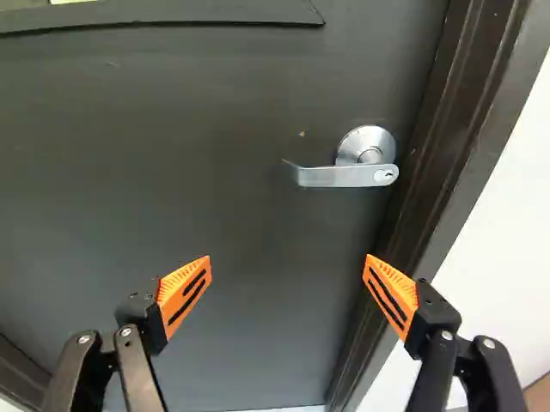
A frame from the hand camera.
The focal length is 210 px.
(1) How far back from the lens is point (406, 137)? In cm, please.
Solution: 29.1 centimeters
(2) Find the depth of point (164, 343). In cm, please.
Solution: 12.3 centimeters
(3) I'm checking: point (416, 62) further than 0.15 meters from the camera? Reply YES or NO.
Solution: YES
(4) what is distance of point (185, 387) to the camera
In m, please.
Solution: 0.648 meters
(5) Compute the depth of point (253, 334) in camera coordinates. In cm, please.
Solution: 51.5 centimeters
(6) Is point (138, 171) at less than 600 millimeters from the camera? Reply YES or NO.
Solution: YES
